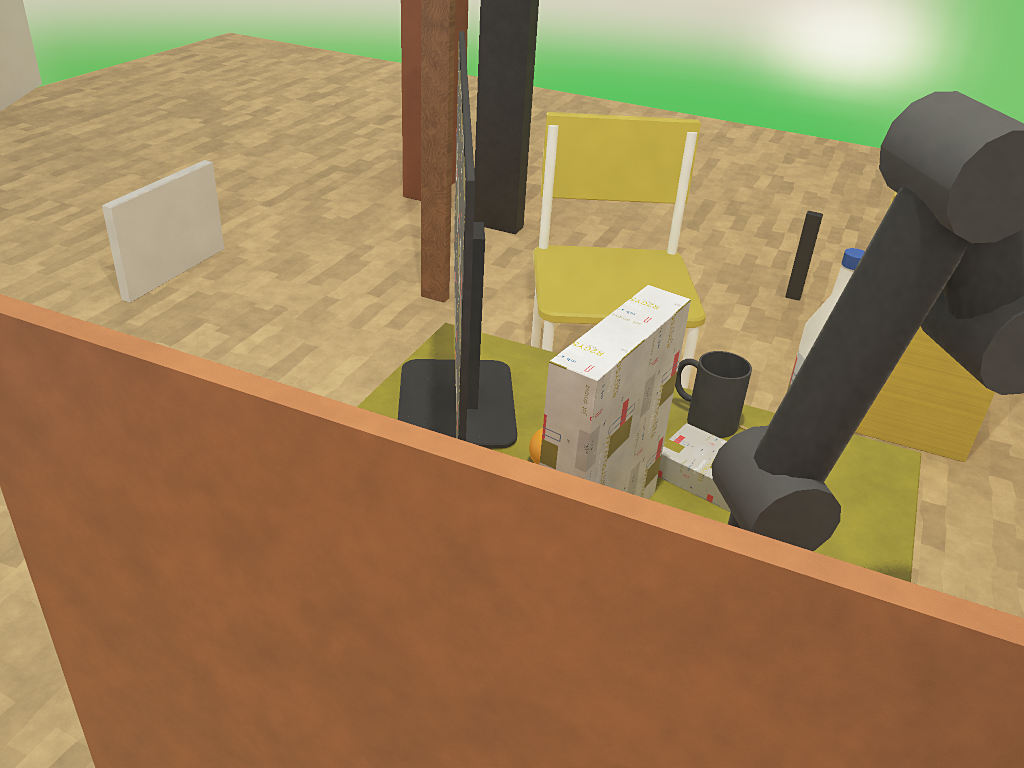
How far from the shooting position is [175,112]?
16.001 ft

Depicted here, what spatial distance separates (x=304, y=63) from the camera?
230.42 inches

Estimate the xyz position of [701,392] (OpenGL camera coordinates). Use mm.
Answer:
(270, -12, -1277)

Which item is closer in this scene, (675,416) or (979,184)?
(979,184)

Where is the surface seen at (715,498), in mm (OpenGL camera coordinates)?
(266, -150, -1171)

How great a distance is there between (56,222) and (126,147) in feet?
2.98

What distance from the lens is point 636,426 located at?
3.367 feet

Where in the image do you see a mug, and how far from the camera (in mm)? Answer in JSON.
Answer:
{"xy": [716, 392], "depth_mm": 1259}

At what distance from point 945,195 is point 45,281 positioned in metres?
3.25

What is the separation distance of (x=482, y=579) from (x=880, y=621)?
0.778 ft

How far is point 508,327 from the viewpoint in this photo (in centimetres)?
313.7

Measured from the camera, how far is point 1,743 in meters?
1.71

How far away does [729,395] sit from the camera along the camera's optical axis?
1259 millimetres

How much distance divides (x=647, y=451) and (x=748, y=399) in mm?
1843

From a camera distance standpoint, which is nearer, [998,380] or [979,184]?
[979,184]

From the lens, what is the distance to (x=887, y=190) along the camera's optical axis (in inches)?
176.98

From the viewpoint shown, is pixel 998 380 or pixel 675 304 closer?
pixel 998 380

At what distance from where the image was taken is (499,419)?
50.83 inches
